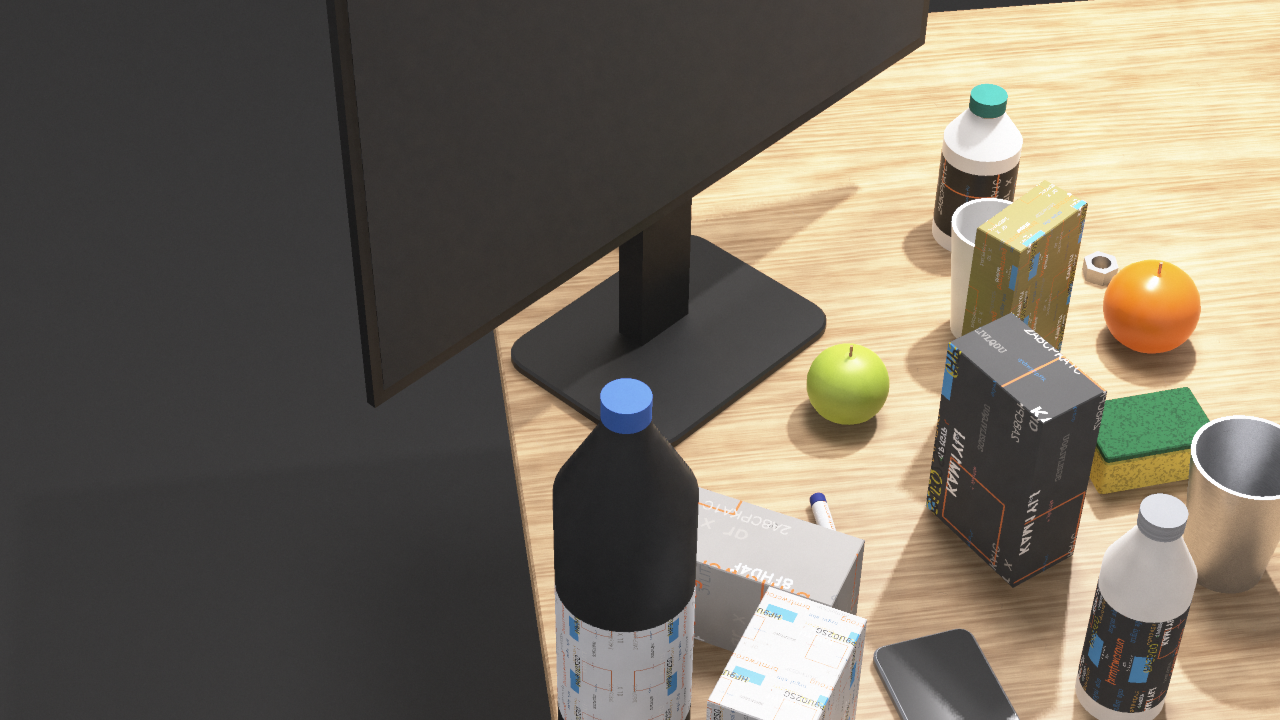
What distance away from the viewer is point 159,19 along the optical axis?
3.377 m

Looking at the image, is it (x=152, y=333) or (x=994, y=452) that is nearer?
(x=994, y=452)

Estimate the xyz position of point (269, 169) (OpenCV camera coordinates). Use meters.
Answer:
(-0.524, -0.269, 3.100)

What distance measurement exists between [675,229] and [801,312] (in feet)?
0.472

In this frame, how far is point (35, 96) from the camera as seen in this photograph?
3225 millimetres

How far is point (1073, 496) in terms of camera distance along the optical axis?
154.1cm

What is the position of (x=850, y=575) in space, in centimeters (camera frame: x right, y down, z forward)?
(14.2, 14.6, 148.1)

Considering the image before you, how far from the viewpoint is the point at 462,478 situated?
2652mm

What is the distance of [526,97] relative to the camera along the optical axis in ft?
4.782

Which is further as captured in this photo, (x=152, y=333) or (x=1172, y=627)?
(x=152, y=333)

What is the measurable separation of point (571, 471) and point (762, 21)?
478 millimetres

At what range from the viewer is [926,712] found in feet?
4.840

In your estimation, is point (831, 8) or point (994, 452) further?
point (831, 8)

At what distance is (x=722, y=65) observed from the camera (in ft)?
5.301

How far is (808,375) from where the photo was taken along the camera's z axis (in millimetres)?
1679

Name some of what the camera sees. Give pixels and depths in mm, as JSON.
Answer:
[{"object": "sponge", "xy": [1146, 440], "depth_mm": 1625}]

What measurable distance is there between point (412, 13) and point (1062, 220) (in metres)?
0.538

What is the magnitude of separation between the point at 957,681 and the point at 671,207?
1.374 ft
